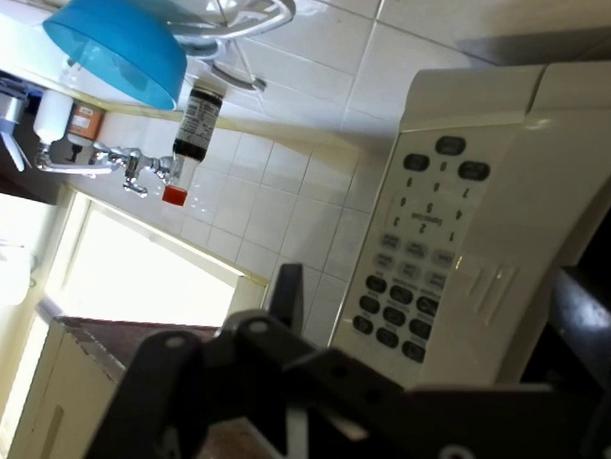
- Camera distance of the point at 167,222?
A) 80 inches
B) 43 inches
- B)
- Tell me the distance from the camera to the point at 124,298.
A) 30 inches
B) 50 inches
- B)
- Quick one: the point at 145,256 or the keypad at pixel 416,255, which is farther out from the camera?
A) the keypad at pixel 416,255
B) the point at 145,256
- B)
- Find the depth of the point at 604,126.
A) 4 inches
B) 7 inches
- B)
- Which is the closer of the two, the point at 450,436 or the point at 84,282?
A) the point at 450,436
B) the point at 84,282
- A)
